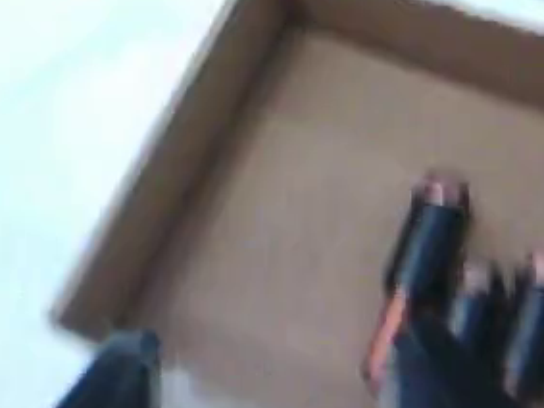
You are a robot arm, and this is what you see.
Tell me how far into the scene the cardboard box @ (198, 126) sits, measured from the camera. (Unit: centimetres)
Roughly 34.3 centimetres from the viewpoint.
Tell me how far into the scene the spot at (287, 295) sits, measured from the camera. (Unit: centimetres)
Roughly 34.3 centimetres from the viewpoint.
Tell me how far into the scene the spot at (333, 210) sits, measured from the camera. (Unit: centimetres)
Roughly 35.1 centimetres from the viewpoint.
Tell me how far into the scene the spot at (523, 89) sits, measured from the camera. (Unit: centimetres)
Roughly 35.0 centimetres from the viewpoint.
